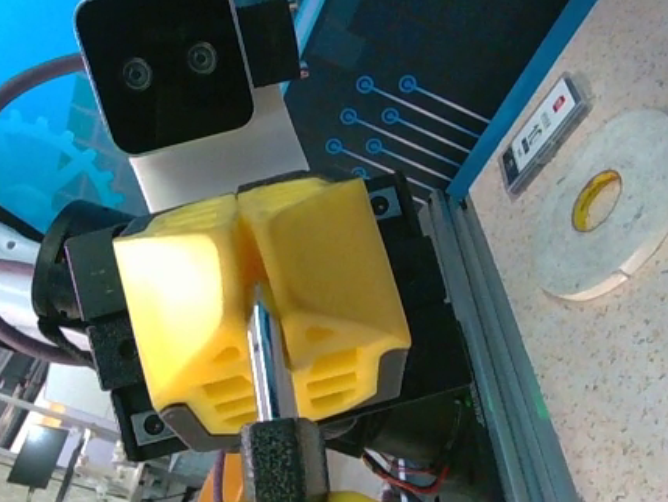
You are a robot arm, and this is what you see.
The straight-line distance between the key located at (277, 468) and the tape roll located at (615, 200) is 14.2 inches.
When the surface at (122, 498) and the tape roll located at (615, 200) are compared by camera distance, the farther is the surface at (122, 498).
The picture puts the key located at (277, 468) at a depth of 3.2 inches.
